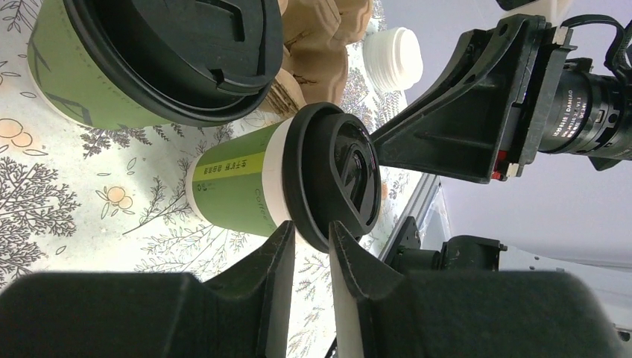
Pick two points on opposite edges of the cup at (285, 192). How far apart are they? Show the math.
True span ≈ 11.8 cm
Edge pixels: (214, 224), (375, 152)
Span in pixels = √((375 - 214)² + (224 - 152)²) = 176 px
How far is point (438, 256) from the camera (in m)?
0.480
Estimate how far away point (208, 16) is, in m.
0.116
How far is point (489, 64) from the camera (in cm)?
19.5
